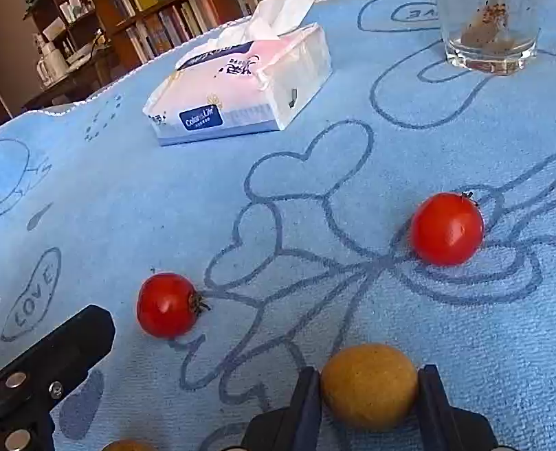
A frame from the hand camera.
The surface at (x=154, y=331) — depth?
Around 6.9 in.
Seen from the camera, which is farther off, the surface at (x=352, y=361) or the surface at (x=157, y=421)?
My answer is the surface at (x=157, y=421).
Which is closer to the camera if you compare the surface at (x=245, y=259) and the surface at (x=424, y=434)?
the surface at (x=424, y=434)
What's the difference between how far the surface at (x=171, y=200) is and how far the surface at (x=57, y=353) is from the camera?
That's about 6.0 in.
What distance separates the surface at (x=157, y=421) from the surface at (x=171, y=200)?
Approximately 5.8 in.
Tell me how far it is between the surface at (x=154, y=331) and the surface at (x=424, y=434).
Best guess: 4.9 in.
